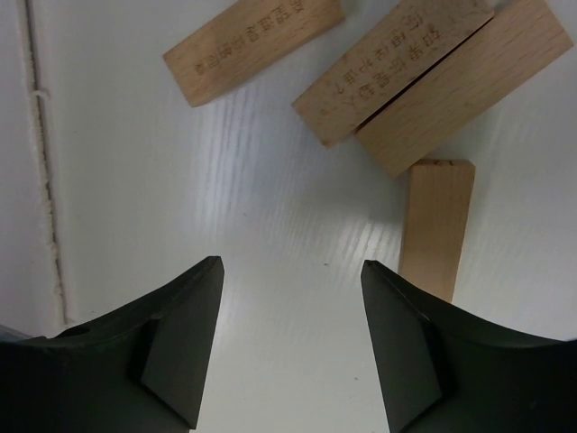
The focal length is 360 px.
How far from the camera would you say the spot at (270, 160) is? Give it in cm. About 16.8 centimetres.
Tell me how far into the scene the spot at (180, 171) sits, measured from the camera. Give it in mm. About 182 millimetres.
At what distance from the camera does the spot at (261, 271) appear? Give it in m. About 0.194 metres.
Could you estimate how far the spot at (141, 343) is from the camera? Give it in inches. About 3.0 inches.
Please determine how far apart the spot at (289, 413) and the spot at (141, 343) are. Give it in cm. About 18.9 centimetres.
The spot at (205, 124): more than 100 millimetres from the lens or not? Yep.
